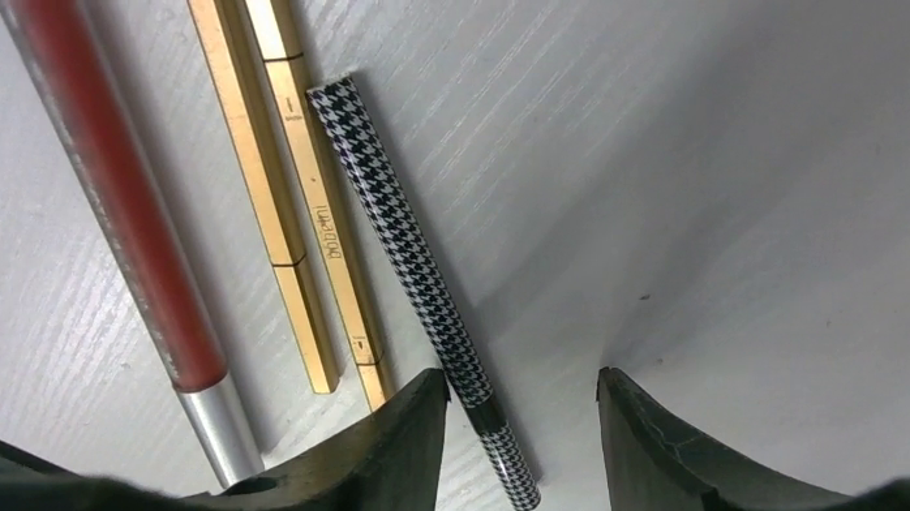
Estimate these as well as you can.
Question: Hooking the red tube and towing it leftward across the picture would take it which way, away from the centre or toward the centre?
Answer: Away from the centre

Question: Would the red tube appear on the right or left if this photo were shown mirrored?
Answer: Right

